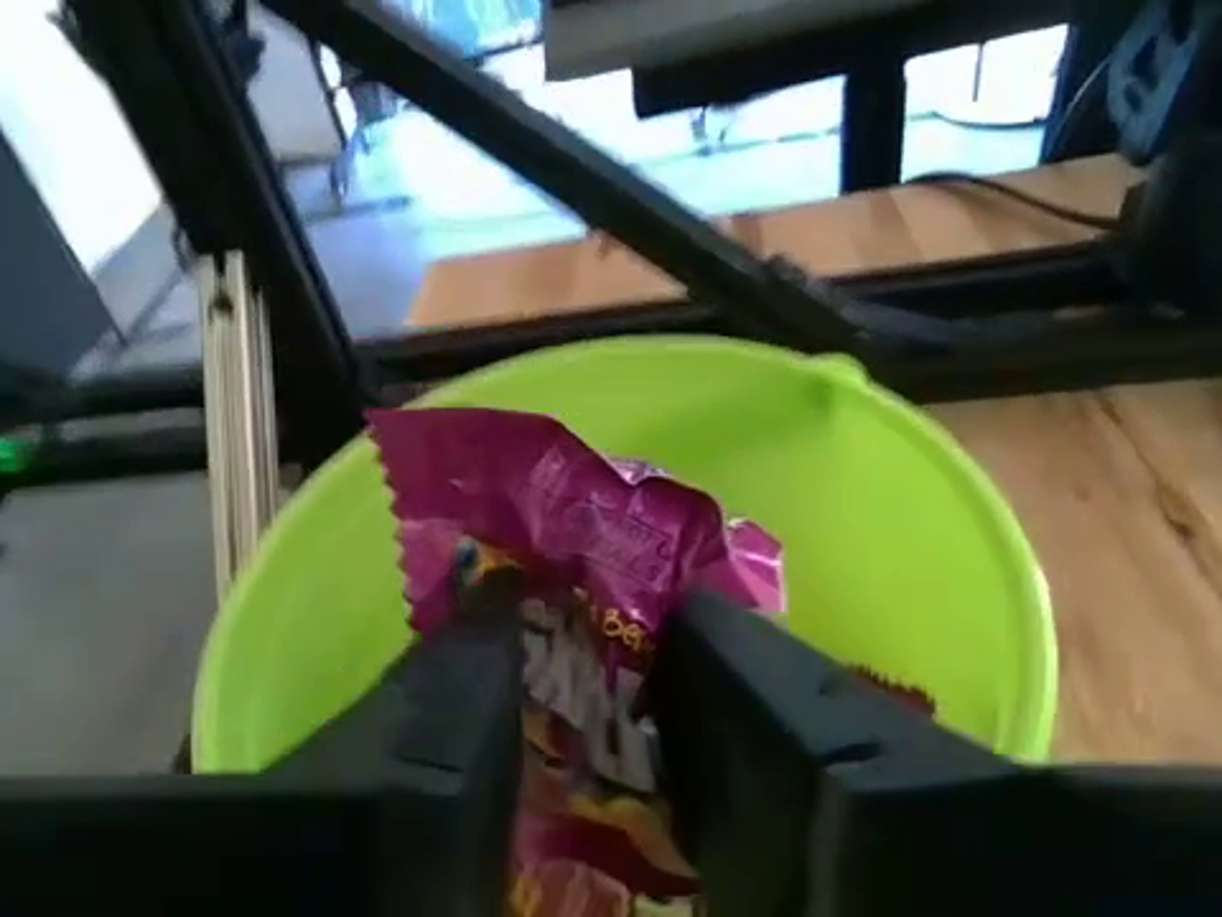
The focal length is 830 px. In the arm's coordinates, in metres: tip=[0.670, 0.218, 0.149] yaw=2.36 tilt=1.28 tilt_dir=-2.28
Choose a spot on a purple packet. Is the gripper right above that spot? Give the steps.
Purple packet: at (566, 551)
Going straight down, the gripper lands at: (600, 601)
Error right in the image ≈ -0.002 m
Error up in the image ≈ -0.006 m (as if seen from straight overhead; perspective puts the point's pixel above the landing spot)
Image right, in the arm's axes = (cos(yaw), sin(yaw)) = (cos(2.36), sin(2.36)) = (-0.710, 0.704)
Image up, in the arm's axes = (-sin(yaw), cos(yaw)) = (-0.704, -0.710)
Move = error right * image right + error up * image up = -0.002 * (-0.710, 0.704) + (-0.006) * (-0.704, -0.710) = (0.006, 0.003) m
Target = tip + move = (0.670, 0.218) + (0.006, 0.003) = (0.676, 0.221) m
Distance to move = sqrt(0.006^2 + 0.003^2) = 0.007 m
Lined up (within 0.02 m)? 0.007 < 0.02, so yes
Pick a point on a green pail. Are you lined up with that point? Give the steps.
Green pail: at (912, 485)
Going straight down, the gripper lands at: (600, 601)
Error right in the image ≈ 0.059 m
Error up in the image ≈ 0.051 m
Image right, in the arm's axes = (cos(yaw), sin(yaw)) = (cos(2.36), sin(2.36)) = (-0.710, 0.704)
Image up, in the arm's axes = (-sin(yaw), cos(yaw)) = (-0.704, -0.710)
Move = error right * image right + error up * image up = 0.059 * (-0.710, 0.704) + 0.051 * (-0.704, -0.710) = (-0.078, 0.005) m
Target = tip + move = (0.670, 0.218) + (-0.078, 0.005) = (0.592, 0.223) m
Distance to move = sqrt((-0.078)^2 + 0.005^2) = 0.078 m
Lined up (within 0.02 m)? 0.078 >= 0.02, so no
